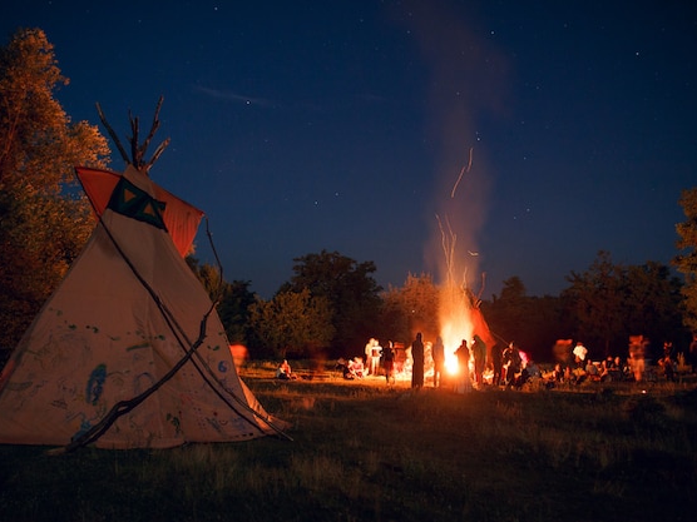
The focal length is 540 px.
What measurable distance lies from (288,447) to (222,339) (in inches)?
96.4

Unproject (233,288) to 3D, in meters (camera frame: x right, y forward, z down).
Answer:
(-10.97, 51.77, 2.64)

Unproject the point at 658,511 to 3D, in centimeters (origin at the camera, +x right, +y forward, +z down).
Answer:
(375, 658, 303)

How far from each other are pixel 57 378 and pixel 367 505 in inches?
206

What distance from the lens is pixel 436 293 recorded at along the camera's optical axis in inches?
2355

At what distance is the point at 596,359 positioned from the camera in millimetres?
46711

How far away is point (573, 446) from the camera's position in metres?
9.93

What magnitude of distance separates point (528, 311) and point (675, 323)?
15.4m

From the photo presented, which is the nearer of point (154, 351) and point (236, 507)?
point (236, 507)

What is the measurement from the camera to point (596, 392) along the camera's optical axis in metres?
18.0

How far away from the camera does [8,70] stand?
756 inches

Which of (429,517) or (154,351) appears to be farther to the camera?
(154,351)

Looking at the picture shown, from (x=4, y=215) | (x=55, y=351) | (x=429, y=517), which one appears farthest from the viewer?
(x=4, y=215)

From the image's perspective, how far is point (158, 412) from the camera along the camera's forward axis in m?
8.56

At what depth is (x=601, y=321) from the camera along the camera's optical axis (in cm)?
4574

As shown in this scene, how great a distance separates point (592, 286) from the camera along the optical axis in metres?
48.0

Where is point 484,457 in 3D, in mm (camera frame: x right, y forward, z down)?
(2309, 9227, 3344)

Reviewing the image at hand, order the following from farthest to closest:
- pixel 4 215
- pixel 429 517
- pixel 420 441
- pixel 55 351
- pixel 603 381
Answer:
pixel 603 381
pixel 4 215
pixel 420 441
pixel 55 351
pixel 429 517

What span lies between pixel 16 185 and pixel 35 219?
1.46m

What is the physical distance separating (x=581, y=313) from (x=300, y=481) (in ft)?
147

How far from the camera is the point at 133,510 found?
5.75 metres

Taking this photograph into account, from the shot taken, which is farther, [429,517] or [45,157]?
[45,157]

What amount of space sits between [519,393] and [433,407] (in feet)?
17.8
